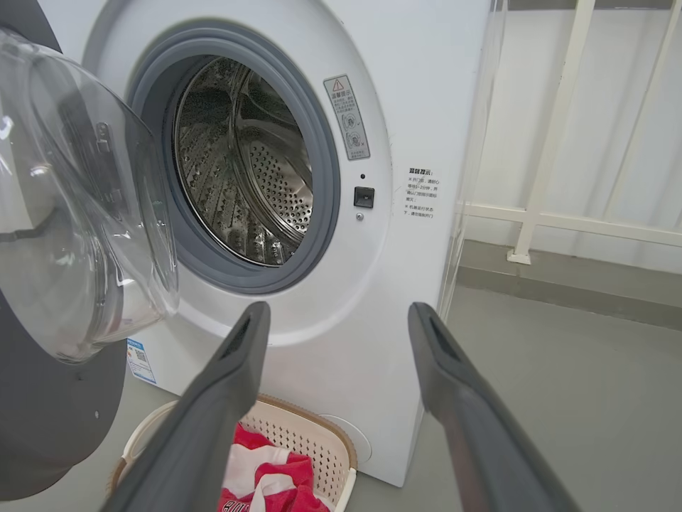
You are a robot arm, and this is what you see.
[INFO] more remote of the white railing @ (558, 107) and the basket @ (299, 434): the white railing
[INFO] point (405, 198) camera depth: 34 cm
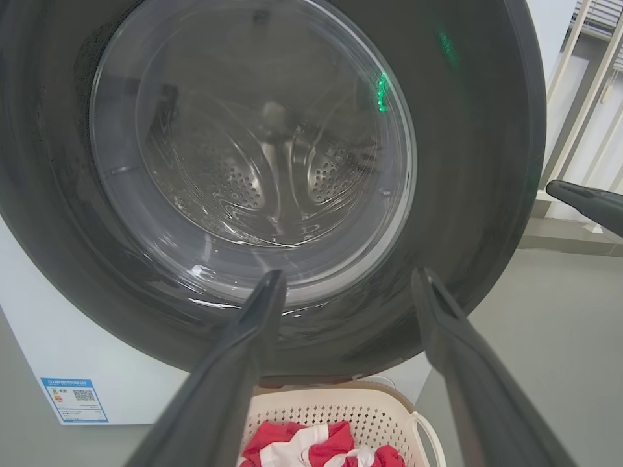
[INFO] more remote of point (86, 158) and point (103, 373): point (103, 373)
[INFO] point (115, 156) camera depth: 33 cm
